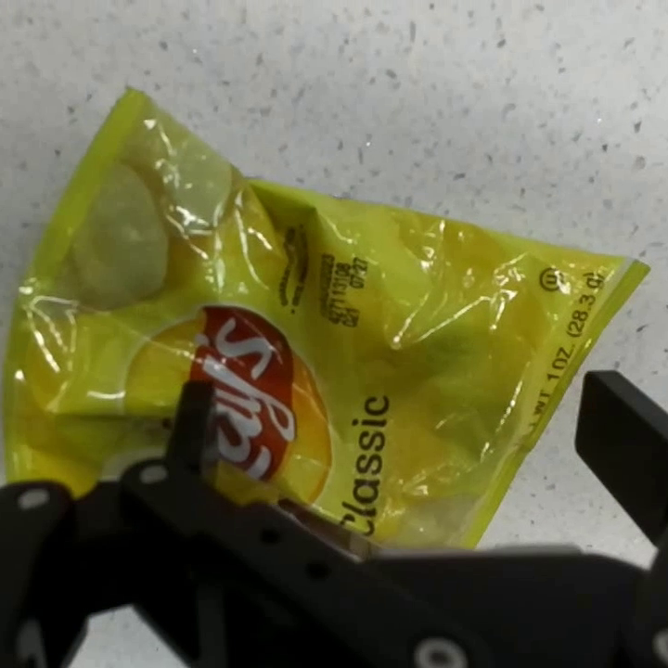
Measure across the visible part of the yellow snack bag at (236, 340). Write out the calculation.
Actual span: about 14.7 cm
Endpoints: (29, 270), (534, 442)
Apparent span = sqrt((534 - 29)^2 + (442 - 270)^2) = 533 px
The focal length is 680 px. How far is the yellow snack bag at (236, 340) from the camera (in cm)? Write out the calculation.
Distance from the camera = focal length * actual span / apparent span = 680 * 14.7 / 533 = 18.8 cm
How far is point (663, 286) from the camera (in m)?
0.20
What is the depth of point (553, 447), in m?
0.23
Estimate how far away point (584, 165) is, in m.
0.19
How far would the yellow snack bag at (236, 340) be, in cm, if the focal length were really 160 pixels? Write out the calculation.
Distance from the camera = focal length * actual span / apparent span = 160 * 14.7 / 533 = 4.4 cm
